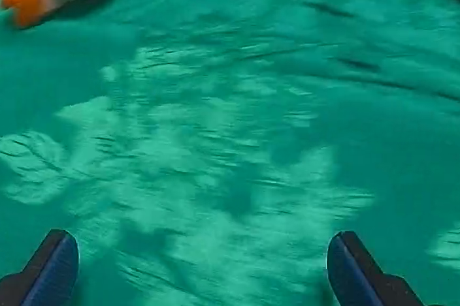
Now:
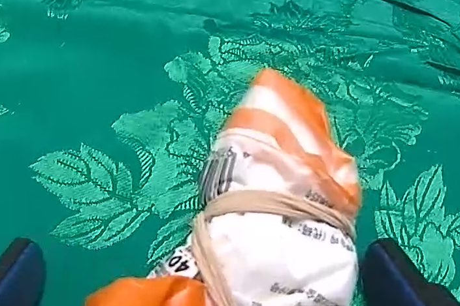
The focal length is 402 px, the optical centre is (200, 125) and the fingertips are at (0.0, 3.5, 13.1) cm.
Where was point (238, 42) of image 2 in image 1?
[161, 49]
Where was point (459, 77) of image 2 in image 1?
[366, 69]
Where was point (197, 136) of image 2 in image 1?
[117, 123]
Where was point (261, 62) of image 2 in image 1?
[178, 64]
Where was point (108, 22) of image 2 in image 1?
[63, 34]
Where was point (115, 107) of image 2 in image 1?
[59, 100]
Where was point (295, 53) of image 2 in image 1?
[208, 54]
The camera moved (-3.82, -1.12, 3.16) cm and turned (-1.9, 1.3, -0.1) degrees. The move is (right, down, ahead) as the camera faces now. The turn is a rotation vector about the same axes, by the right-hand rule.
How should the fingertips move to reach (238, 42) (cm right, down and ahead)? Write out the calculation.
Same point in image 1: (161, 49)
Lens distortion: small
With the camera's turn undone = (161, 49) rotated by (1.9, -1.3, 0.1) degrees = (152, 35)
Disparity in x = 152 - 238 = -86 px
Pixels from centre = 152 - 200 = -48 px
Depth = (focal length * move right - pixels from centre * move ahead) / disparity = (402 * (-3.82) - (-48) * 3.16) / (-86) = (-1535.64 - (-151.68)) / (-86) = -1383.96 / (-86) = 16.1 cm
Right of the camera = (x - centre x) * depth / focal length = (238 - 200) * 16.1 / 402 = 1.5 cm
Down from the camera = (y - centre y) * depth / focal length = (42 - 125) * 16.1 / 402 = -3.3 cm
From the fingertips = (right, down, depth) - fingertips = (1.5, -3.3, 16.1) - (0.0, 3.5, 13.1) = (1.5, -6.8, 3.0) cm
Would the fingertips close on that exact spot? no
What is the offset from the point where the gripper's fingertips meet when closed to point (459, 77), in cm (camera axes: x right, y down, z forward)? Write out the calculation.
Same point in image 1: (366, 69)
Lens distortion: too large to triangulate
Depth by eye ≈ 15.2 cm
Right of the camera ≈ 11.6 cm
Down from the camera ≈ -2.1 cm
From the fingertips = (right, down, depth) - fingertips = (11.6, -2.1, 15.2) - (0.0, 3.5, 13.1) = (11.6, -5.6, 2.1) cm
Would the fingertips close on that exact spot? no
